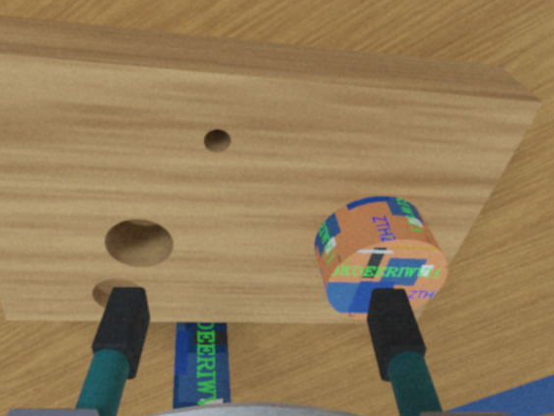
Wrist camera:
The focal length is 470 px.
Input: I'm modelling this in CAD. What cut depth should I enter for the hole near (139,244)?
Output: 0.025 m.
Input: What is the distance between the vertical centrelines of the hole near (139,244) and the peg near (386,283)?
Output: 0.092 m.
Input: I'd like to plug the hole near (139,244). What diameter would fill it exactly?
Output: 0.026 m.
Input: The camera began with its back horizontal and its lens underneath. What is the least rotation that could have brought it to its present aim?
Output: 41°.
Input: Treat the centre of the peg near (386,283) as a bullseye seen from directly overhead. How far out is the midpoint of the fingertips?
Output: 0.055 m.
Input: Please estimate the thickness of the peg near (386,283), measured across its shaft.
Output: 0.045 m.
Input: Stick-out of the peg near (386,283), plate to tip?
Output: 0.024 m.
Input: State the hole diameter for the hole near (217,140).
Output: 0.009 m.
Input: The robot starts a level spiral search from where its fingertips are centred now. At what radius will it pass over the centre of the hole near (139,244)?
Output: 0.045 m.
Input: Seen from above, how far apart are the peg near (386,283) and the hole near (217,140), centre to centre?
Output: 0.078 m.
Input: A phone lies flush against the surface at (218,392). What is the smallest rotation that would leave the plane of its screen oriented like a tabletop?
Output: 90°.
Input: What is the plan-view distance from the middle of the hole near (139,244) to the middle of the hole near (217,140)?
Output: 0.056 m.
